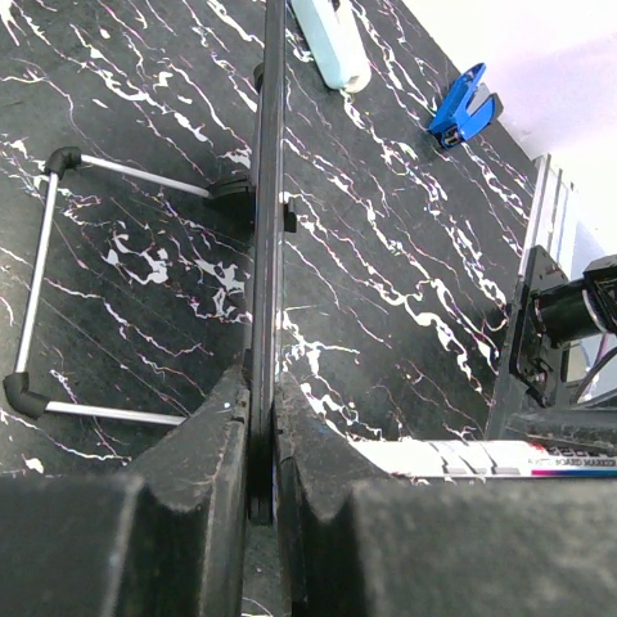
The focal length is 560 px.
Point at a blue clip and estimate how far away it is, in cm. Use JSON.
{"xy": [458, 125], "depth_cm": 59.8}
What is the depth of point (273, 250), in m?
0.140
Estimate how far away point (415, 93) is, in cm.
61.2
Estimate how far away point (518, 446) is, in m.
0.157
